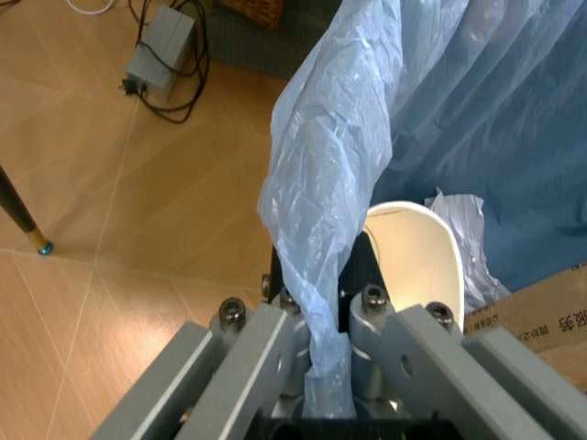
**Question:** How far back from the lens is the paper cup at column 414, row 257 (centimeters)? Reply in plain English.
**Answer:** In this image, the depth of the paper cup at column 414, row 257 is roughly 16.5cm.

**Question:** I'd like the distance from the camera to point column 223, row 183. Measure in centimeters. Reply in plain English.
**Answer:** The distance between the lens and point column 223, row 183 is 94.2cm.

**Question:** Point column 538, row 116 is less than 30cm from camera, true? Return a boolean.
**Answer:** true

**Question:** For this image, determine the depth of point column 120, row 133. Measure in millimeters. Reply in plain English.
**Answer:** From where the picture was taken, point column 120, row 133 is about 925mm away.

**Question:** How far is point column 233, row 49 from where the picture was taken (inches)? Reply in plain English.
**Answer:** Point column 233, row 49 is at a depth of 40.6in.

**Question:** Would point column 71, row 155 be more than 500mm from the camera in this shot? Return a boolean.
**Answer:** true

